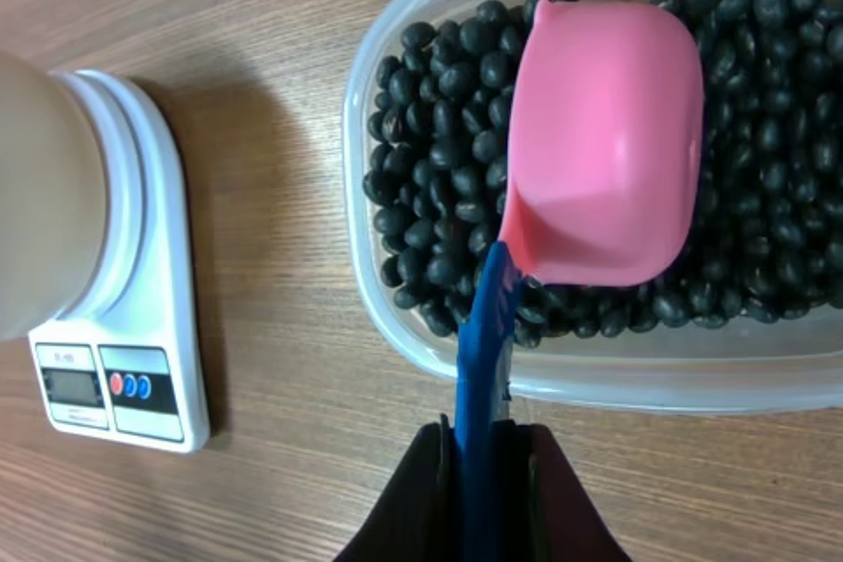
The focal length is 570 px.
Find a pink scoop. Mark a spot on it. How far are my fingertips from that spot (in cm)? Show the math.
Where the fingertips would meet: pixel (488, 453), depth ~ 9.5 cm
Pink scoop: pixel (606, 111), depth ~ 11.9 cm
Forward = object depth - fingertip depth = 11.9 - 9.5 = 2.4 cm
Right of the fingertips ~ 2.5 cm
Down from the fingertips ~ -6.3 cm
Distance = sqrt(forward**2 + right**2 + down**2) = sqrt(2.4**2 + 2.5**2 + (-6.3)**2) = 7.2 cm
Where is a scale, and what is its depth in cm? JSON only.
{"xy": [115, 352], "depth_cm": 32.5}
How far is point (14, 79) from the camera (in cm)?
25.4
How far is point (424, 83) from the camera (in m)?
0.159
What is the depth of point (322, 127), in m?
0.274
